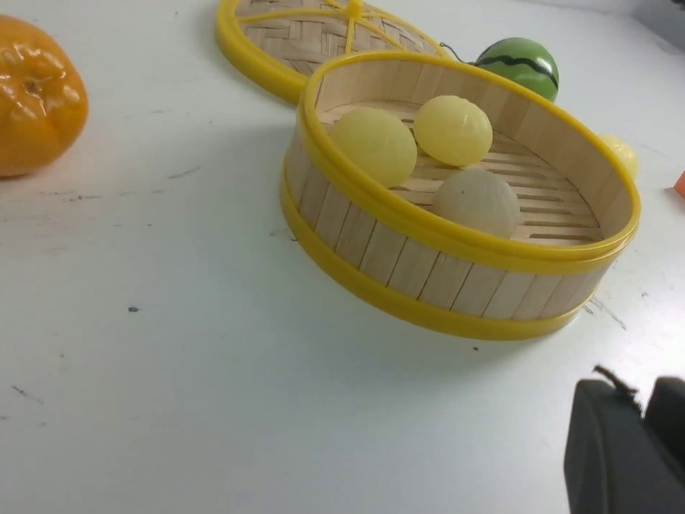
Is the camera closer to point <160, 374> than to point <203, 198>? Answer yes or no.
=> yes
For this photo, is point <515, 359> or point <42, 410> closer to the camera?
=> point <42, 410>
distance from camera to point <308, 119>? Round it. Say it as you would aloud.
=> fourteen inches
